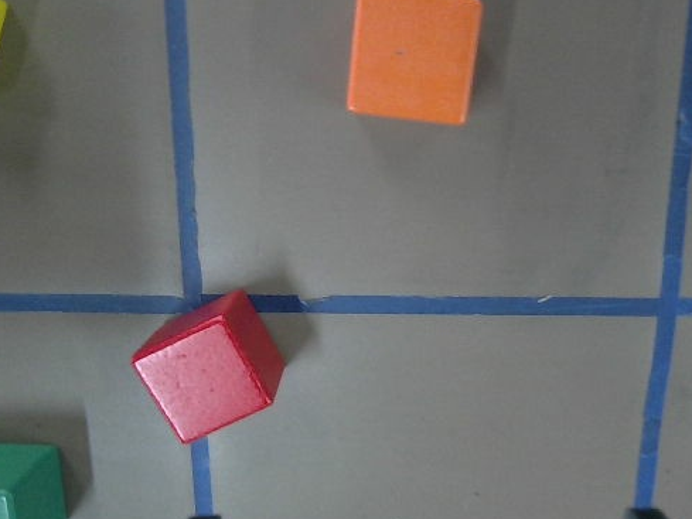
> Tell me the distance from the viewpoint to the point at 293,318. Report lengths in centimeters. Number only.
34.4
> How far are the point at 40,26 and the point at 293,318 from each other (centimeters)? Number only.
18.4
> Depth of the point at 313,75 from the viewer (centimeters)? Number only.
31.7
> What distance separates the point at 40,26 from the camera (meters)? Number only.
0.319
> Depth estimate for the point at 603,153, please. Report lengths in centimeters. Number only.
31.8
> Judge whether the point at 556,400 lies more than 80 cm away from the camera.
No.
